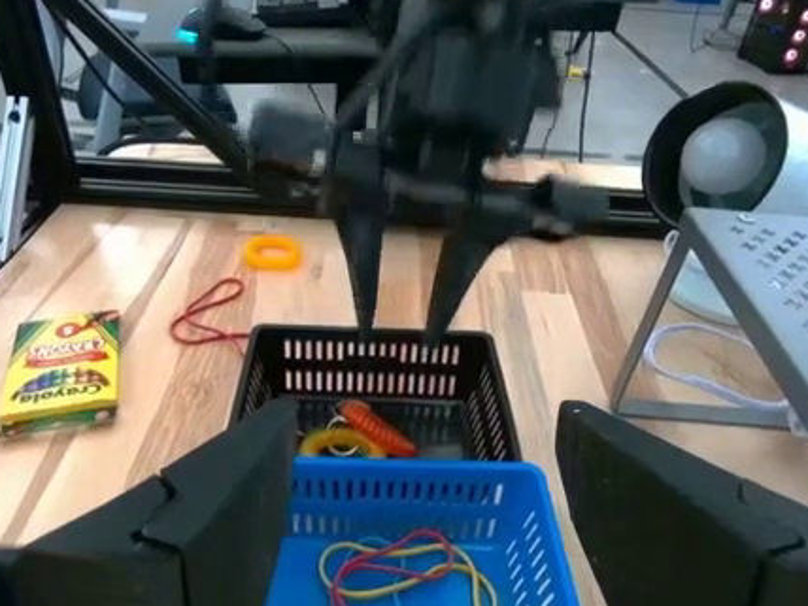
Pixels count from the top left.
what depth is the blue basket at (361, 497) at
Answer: About 32.1 cm from the camera.
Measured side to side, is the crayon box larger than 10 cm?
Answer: no
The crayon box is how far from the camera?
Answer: 42.1 cm or so.
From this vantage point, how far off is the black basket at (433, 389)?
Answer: 41.6 cm or so.
